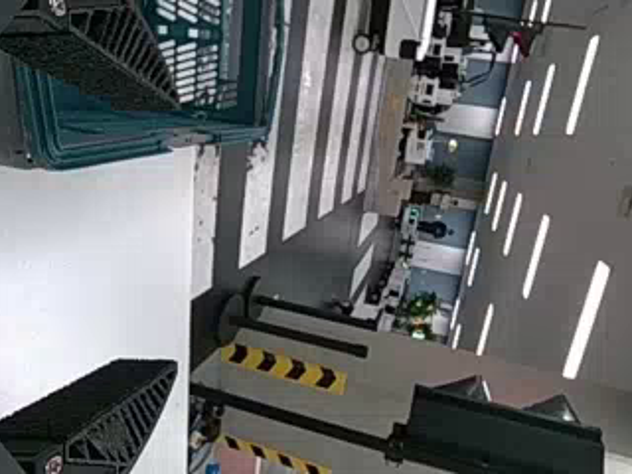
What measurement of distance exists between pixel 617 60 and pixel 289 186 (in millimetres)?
3934

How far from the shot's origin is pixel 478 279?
35.289 feet

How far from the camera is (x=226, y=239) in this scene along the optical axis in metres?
2.482

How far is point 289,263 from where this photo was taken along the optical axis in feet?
12.182

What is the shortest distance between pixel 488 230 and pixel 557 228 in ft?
18.984

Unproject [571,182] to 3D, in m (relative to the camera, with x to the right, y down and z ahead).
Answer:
(3.202, -0.682, 5.158)

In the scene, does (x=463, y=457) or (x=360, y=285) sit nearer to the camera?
(x=463, y=457)

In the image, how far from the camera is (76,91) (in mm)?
417

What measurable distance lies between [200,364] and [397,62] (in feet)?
18.749

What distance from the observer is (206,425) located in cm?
258.9

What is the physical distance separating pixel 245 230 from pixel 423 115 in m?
8.149

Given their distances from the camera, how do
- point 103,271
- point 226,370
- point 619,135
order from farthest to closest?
1. point 619,135
2. point 226,370
3. point 103,271

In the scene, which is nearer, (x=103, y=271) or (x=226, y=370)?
(x=103, y=271)

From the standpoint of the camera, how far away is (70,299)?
470 mm

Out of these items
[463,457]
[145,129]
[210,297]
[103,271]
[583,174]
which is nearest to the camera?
[145,129]

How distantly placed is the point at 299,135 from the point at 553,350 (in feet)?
11.825

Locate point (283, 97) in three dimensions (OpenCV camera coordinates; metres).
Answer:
(-0.210, -0.919, 2.830)

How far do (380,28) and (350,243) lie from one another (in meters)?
3.120

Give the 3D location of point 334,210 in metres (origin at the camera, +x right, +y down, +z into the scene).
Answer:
(0.222, -0.307, 4.912)

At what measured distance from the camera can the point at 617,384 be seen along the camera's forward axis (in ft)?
10.043

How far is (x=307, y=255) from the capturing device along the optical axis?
4.209m

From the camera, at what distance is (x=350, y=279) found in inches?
281.14

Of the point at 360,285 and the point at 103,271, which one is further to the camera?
the point at 360,285
